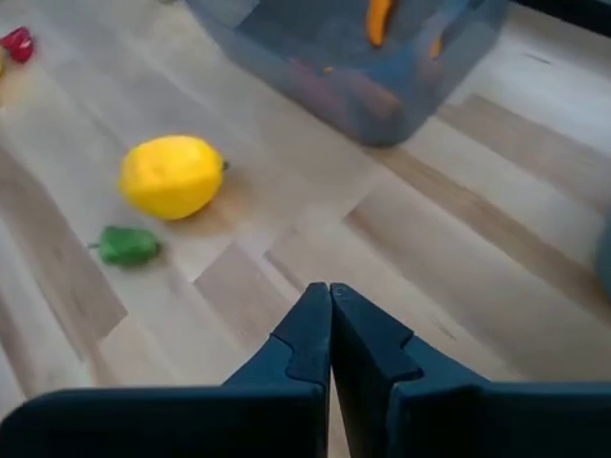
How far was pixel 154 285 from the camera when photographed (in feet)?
0.871

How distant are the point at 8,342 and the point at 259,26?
29.9 cm

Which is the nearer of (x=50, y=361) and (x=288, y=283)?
(x=288, y=283)

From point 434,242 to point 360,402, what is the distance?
6.48 inches

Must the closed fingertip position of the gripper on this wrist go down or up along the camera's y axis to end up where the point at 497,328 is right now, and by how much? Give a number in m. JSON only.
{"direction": "down", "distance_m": 0.030}

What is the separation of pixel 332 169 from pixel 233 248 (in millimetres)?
80

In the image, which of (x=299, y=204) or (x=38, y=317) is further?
(x=38, y=317)

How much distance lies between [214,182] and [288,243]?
59 millimetres

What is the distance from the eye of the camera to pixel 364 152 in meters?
0.258

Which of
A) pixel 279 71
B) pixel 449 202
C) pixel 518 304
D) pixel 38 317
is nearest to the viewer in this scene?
pixel 518 304

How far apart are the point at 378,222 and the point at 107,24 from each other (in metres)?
0.333

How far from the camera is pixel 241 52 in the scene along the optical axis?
11.17 inches

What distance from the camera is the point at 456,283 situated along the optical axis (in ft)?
0.707

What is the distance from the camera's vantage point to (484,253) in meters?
0.217

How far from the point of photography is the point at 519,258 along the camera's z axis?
0.693 ft

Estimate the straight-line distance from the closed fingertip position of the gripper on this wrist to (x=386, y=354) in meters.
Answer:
0.042

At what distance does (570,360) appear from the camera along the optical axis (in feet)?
0.622

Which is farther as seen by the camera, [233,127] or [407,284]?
[233,127]

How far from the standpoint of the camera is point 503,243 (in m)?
0.216

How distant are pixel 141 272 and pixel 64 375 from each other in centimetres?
8.1

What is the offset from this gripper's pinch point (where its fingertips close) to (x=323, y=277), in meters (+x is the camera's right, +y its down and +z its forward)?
(0.002, 0.009, 0.127)

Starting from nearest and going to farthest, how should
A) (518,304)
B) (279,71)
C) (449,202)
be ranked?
(518,304), (449,202), (279,71)

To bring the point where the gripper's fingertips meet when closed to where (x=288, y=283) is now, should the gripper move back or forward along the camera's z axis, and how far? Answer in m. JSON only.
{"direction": "forward", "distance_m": 0.132}

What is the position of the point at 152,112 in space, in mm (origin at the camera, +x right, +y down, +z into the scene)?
(-122, -93, 324)

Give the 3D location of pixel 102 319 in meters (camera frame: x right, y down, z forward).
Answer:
(-0.134, 0.060, 0.267)

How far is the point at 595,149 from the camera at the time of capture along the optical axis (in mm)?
220

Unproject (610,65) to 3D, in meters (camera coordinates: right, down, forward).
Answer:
(0.171, -0.092, 0.234)
